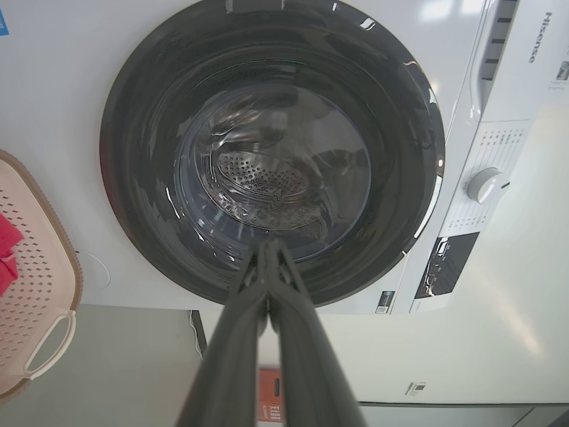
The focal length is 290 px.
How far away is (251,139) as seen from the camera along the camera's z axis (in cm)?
44.1

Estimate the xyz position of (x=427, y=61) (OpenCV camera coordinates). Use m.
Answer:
(0.173, -0.185, 0.349)

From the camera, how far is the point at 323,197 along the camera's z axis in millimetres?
479

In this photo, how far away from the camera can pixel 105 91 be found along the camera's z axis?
0.37 metres

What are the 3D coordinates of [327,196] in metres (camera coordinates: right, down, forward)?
(0.070, -0.027, 0.476)

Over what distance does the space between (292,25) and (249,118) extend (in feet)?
0.46

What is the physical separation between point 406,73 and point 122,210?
1.431ft

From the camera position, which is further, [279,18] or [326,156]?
[326,156]

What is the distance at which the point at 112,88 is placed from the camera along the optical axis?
0.35 metres

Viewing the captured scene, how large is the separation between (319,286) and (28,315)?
468 mm

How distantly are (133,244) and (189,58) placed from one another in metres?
0.31

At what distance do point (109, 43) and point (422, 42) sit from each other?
0.38 meters

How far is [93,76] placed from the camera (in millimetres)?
361

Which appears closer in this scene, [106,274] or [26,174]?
[26,174]

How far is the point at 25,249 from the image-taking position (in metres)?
0.41

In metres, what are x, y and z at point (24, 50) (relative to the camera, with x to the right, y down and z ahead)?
(-0.344, -0.216, 0.344)

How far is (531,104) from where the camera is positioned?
0.38 meters

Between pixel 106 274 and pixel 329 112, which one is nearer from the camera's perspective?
pixel 329 112

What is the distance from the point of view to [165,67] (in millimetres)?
337

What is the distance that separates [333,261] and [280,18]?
362 mm

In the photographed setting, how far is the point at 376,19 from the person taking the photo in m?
0.32
